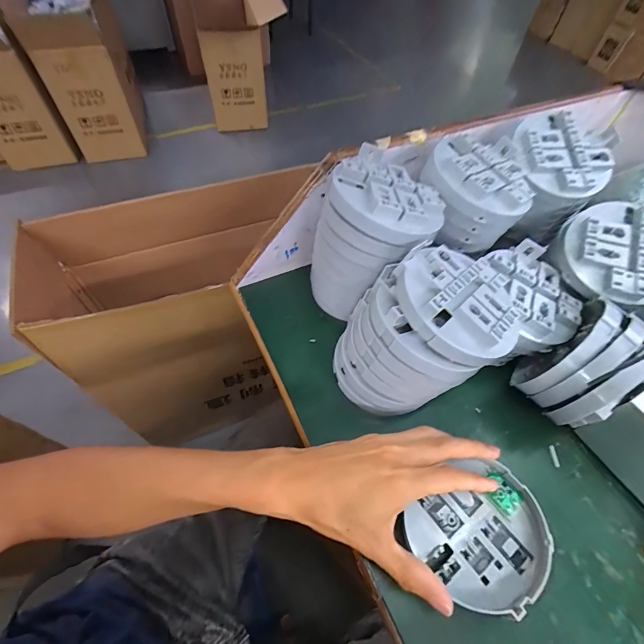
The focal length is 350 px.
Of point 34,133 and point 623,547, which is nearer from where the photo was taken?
point 623,547

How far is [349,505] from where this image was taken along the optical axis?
25.0cm

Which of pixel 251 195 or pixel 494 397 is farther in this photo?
pixel 251 195

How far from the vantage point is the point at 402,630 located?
24.8 cm

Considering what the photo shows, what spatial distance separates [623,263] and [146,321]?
610 mm

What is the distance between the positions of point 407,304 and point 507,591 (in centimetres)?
21.5

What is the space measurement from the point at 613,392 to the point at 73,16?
1.580 metres

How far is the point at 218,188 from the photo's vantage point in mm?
727

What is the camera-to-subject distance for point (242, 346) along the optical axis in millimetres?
721

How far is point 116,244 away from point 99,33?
0.847m

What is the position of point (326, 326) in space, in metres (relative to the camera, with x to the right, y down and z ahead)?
(0.005, 0.005, 0.384)

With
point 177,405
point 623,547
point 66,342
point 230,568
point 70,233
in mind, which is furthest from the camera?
point 177,405

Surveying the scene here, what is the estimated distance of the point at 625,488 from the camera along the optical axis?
30.4 cm

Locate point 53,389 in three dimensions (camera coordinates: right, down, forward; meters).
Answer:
(-0.889, 0.224, 1.157)

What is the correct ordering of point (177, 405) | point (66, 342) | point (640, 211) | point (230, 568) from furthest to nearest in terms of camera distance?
point (177, 405) > point (66, 342) > point (230, 568) > point (640, 211)

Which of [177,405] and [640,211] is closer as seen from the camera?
[640,211]

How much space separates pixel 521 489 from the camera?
279 millimetres

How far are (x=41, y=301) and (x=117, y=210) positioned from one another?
0.263 metres

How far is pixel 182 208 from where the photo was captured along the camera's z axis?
0.734m

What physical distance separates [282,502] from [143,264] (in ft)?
2.404

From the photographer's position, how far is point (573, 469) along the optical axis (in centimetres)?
31.2

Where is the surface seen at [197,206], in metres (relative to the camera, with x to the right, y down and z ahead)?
(-0.266, -0.246, 0.744)

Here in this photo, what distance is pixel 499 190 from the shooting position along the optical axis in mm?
317
